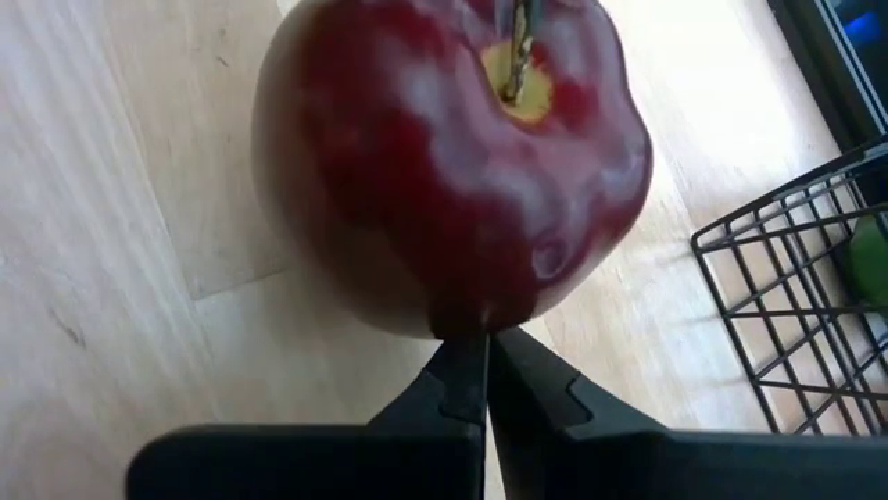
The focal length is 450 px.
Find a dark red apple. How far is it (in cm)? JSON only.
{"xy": [458, 195], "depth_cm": 6.4}
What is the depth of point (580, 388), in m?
0.068
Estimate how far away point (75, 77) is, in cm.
11.0
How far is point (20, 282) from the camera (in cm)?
9.5
